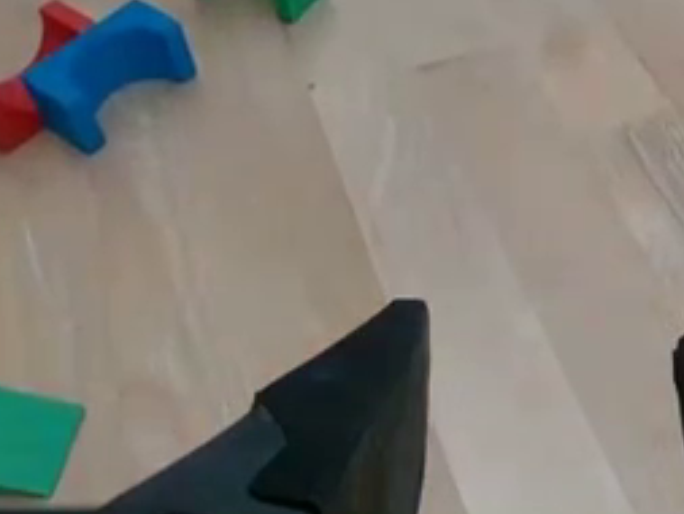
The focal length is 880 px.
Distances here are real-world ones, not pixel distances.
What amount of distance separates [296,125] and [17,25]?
159mm

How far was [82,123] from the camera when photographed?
365 millimetres

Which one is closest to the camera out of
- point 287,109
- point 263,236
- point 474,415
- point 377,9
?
point 474,415

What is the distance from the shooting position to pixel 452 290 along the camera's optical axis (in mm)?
312

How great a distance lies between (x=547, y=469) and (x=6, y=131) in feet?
0.829

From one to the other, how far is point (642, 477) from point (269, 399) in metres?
0.216

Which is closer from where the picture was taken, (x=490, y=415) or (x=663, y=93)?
(x=490, y=415)

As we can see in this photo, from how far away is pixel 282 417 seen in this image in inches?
2.93

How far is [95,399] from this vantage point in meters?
0.310

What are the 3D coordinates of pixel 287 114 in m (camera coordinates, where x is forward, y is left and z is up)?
(0.375, 0.022, 0.060)

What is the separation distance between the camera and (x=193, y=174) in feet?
1.191

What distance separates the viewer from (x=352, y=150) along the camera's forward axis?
359 mm

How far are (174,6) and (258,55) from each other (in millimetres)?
59

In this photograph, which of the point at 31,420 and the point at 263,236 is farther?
the point at 263,236

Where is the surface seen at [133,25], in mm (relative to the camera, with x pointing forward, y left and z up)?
(378, 86, 98)

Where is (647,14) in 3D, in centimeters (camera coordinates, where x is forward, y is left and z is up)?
(38.1, -14.0, 11.1)

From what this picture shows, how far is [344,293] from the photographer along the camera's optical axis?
319 millimetres

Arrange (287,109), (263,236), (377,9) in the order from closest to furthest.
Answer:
(263,236), (287,109), (377,9)

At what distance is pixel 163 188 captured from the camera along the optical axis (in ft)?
1.186

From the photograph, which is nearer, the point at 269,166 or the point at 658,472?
the point at 658,472

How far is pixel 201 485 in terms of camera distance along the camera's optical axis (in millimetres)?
64

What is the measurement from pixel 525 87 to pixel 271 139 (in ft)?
0.358

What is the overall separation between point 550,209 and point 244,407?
0.131m
